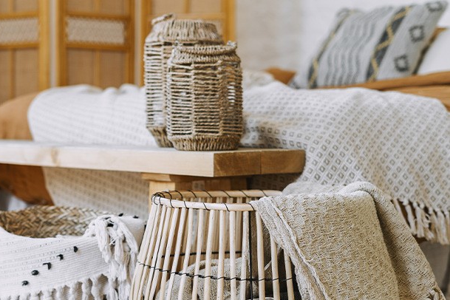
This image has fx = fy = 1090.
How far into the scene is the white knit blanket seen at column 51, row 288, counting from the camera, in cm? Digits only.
281.4

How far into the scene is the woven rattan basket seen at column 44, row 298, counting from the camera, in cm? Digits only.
281.0

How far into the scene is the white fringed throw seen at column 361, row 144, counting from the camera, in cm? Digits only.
304.0

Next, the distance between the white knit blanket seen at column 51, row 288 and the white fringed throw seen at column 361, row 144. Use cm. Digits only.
95.1

